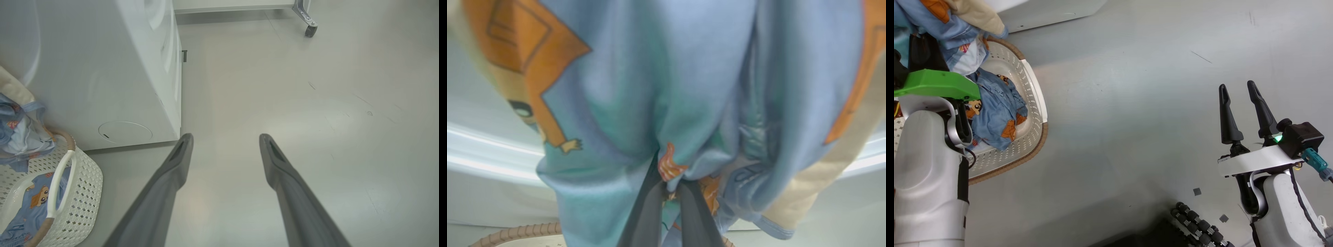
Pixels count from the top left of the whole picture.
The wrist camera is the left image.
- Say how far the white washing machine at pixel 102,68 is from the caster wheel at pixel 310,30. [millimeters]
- roughly 881 mm
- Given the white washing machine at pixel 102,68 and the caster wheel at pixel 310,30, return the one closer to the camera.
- the white washing machine
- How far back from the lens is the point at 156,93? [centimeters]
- roughly 29.7 cm
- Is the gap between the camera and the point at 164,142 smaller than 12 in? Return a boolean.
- false
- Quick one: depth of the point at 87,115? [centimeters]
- roughly 31.3 cm
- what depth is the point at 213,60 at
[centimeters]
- roughly 69.6 cm
